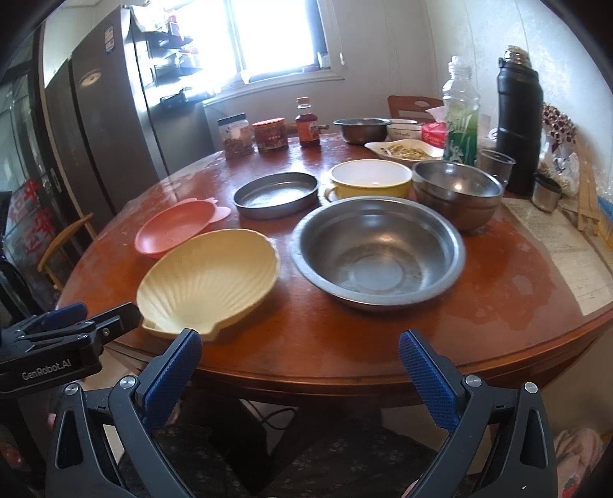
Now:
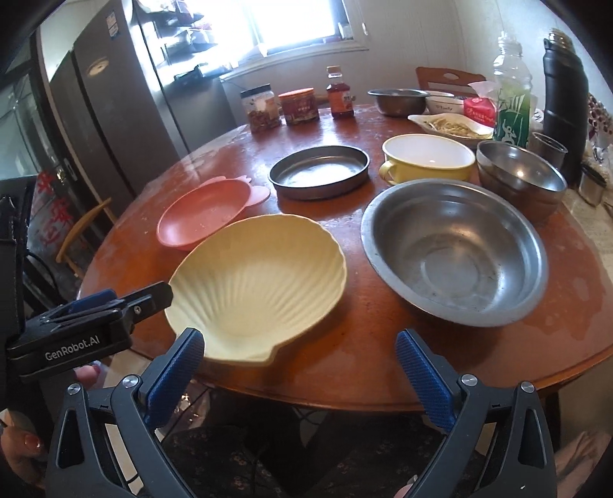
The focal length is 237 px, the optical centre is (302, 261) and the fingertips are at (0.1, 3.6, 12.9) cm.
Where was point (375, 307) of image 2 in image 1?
[305, 301]
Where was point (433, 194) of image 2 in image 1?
[362, 208]
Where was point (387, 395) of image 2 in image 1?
[314, 369]
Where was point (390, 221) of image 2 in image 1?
[321, 233]
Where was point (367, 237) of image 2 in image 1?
[295, 245]
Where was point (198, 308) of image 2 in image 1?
[164, 302]
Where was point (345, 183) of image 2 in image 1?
[295, 204]
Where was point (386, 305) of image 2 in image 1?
[314, 300]
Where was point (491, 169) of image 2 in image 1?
[423, 185]
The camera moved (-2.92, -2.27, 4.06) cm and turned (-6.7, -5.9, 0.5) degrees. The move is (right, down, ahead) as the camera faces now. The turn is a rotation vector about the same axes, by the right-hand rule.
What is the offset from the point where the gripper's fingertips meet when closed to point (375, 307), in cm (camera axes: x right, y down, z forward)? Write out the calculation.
Match in image 1: (305, 301)
Lens distortion: too large to triangulate
Depth by eye ≈ 16.3 cm
Right of the camera ≈ 5.3 cm
Down from the camera ≈ 3.3 cm
From the fingertips = (right, down, depth) - fingertips = (5.3, 3.3, 16.3) - (0.1, 3.6, 12.9) = (5.2, -0.3, 3.4) cm
Between the fingers? no
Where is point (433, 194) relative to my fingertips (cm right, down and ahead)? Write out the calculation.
Match in image 1: (362, 208)
Lens distortion: too large to triangulate
Depth by eye ≈ 18.1 cm
Right of the camera ≈ 11.6 cm
Down from the camera ≈ -6.0 cm
From the fingertips = (right, down, depth) - fingertips = (11.6, -6.0, 18.1) - (0.1, 3.6, 12.9) = (11.5, -9.6, 5.2) cm
Between the fingers? no
